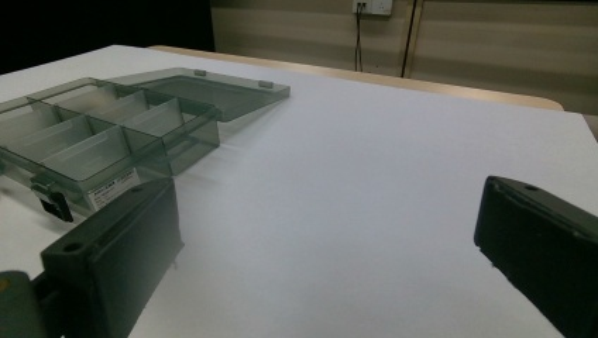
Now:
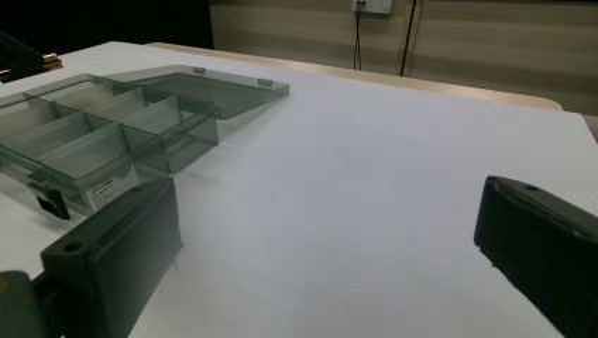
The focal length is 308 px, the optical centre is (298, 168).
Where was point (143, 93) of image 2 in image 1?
[144, 96]
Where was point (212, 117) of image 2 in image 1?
[213, 119]
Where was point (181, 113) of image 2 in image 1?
[182, 115]
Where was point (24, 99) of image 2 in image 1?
[27, 103]
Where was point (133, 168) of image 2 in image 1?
[135, 170]
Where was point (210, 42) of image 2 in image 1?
[212, 45]
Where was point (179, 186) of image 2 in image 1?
[180, 188]
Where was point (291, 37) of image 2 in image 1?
[292, 39]
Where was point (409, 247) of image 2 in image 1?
[409, 247]
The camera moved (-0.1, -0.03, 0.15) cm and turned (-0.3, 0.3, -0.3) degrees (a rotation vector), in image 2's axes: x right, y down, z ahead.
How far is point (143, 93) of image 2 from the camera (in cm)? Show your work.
Same point in image 1: (144, 96)
Lens distortion: small
Corrected for the turn = (144, 96) rotated by (0.3, -0.3, 0.3) degrees = (142, 93)
Parallax in x = 142 - 143 = -1 px, too small to triangulate
Depth by eye ≈ 31.2 cm
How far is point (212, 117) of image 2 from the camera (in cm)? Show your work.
Same point in image 1: (213, 119)
Lens distortion: small
Corrected for the turn = (213, 119) rotated by (0.3, -0.3, 0.3) degrees = (211, 117)
Parallax in x = 211 - 212 = -1 px, too small to triangulate
Depth by eye ≈ 27.5 cm
